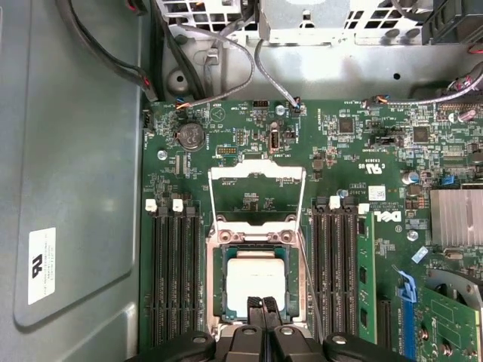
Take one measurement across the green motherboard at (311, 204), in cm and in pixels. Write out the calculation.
True span: about 17.9 cm
Edge pixels: (311, 100), (311, 331)
Span in pixels = 331 - 100 = 231 px
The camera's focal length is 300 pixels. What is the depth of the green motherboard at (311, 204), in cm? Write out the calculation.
Depth = focal length * true span / span in pixels = 300 * 17.9 / 231 = 23.2 cm
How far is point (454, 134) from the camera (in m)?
0.232
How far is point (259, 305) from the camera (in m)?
0.141
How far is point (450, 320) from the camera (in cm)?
17.5
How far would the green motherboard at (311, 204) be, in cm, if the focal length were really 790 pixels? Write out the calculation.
Depth = focal length * true span / span in pixels = 790 * 17.9 / 231 = 61.2 cm
